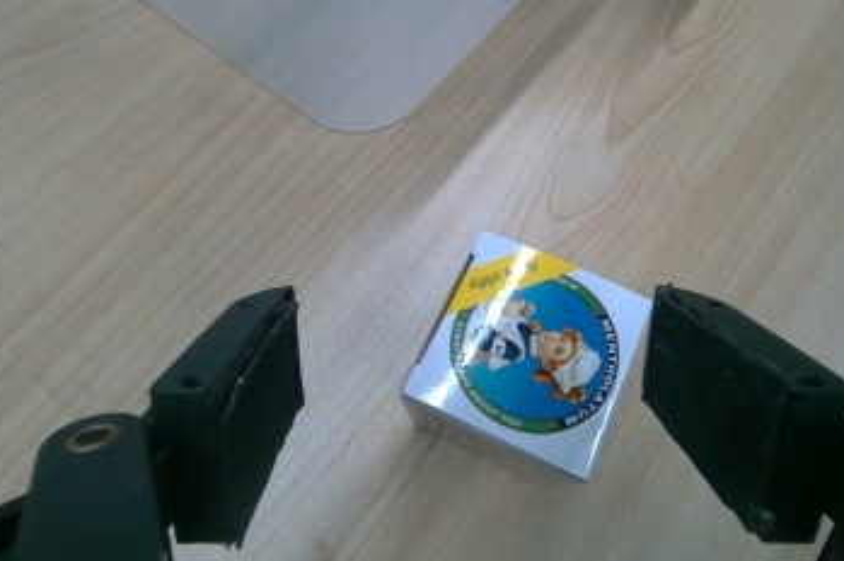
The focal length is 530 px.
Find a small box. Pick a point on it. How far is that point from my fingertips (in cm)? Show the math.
Where the fingertips would meet: pixel (466, 320), depth ≈ 11.2 cm
Small box: pixel (518, 373), depth ≈ 12.2 cm
Forward = object depth − fingertip depth = 12.2 − 11.2 = 1.0 cm
Right of the fingertips ≈ 1.3 cm
Down from the fingertips ≈ 1.3 cm
Total distance = √(forward² + right² + down²) = √(1.0² + 1.3² + 1.3²) = 2.1 cm
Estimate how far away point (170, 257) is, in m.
0.195
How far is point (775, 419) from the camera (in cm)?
6.9
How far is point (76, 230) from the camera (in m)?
0.199
